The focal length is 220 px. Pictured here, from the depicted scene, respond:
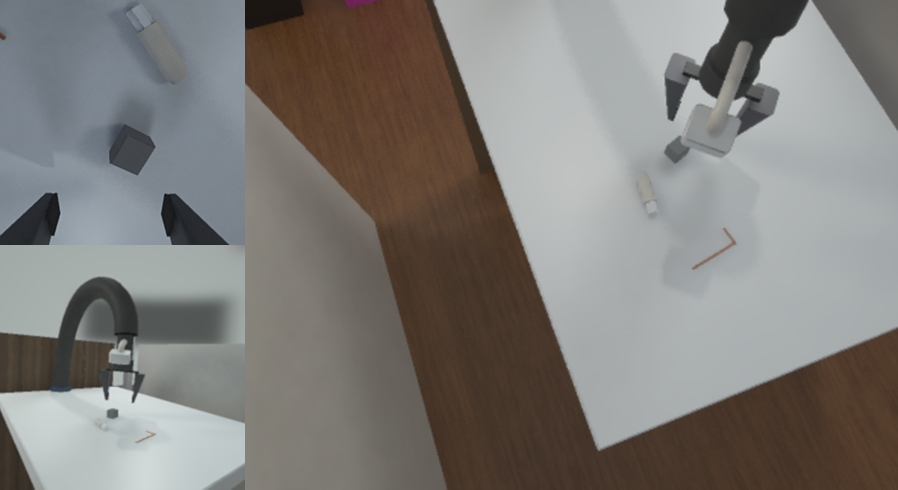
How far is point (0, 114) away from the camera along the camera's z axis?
0.149 metres

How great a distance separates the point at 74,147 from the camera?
161mm

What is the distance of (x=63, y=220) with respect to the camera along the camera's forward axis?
0.591 feet

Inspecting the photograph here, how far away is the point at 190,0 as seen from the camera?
13.7 centimetres

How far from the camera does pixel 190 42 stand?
0.477 ft

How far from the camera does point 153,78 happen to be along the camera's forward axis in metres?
0.151

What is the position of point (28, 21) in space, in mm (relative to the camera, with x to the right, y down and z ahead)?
(-64, -70, 132)

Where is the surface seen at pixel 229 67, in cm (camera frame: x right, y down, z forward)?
(8.1, -4.2, 15.2)

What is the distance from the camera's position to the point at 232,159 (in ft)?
0.575

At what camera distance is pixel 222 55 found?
0.150 meters

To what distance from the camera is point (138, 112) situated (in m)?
0.157
